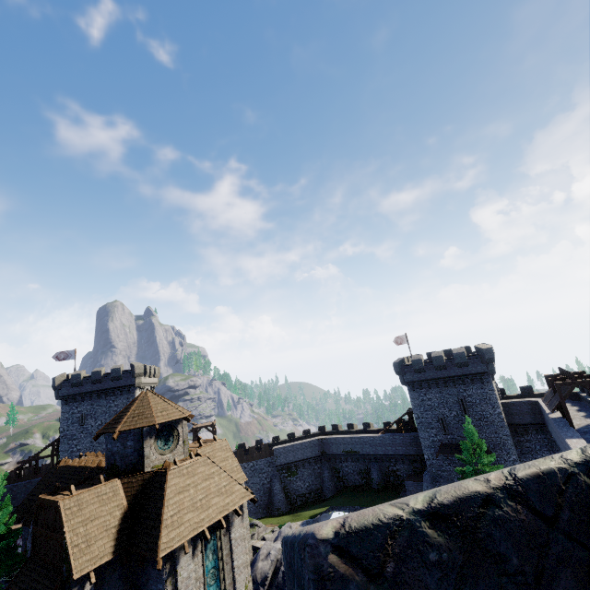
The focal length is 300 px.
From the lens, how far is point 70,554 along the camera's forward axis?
48.2ft

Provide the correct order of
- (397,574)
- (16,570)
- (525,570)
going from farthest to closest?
1. (16,570)
2. (525,570)
3. (397,574)

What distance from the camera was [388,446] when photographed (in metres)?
43.2

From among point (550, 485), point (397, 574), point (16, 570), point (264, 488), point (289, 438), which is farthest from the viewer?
point (289, 438)

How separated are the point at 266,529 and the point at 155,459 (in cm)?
1812

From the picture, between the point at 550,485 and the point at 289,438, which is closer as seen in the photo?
the point at 550,485

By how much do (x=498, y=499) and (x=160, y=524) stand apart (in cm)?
2046

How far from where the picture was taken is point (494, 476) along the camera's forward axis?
1182mm

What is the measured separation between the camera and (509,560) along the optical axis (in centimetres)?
107

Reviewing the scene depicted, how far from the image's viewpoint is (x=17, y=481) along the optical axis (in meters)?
40.1

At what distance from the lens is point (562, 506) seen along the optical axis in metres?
1.16

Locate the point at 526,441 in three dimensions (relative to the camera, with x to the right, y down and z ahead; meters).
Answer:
(27.24, 17.17, 34.66)

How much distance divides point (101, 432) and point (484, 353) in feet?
126

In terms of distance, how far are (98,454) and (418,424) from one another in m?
36.4

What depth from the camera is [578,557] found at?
1.12 meters

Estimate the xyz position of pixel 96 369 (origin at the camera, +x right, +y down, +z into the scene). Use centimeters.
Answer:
(-2898, 1083, 4303)

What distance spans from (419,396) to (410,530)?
43.0m

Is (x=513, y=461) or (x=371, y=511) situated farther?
(x=513, y=461)

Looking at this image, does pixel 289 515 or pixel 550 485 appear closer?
pixel 550 485

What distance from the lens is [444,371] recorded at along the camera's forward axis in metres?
37.2

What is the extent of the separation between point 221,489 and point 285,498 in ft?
108

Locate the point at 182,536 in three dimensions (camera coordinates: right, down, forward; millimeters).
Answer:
(-6125, 13125, 16000)

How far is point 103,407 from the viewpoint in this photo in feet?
138
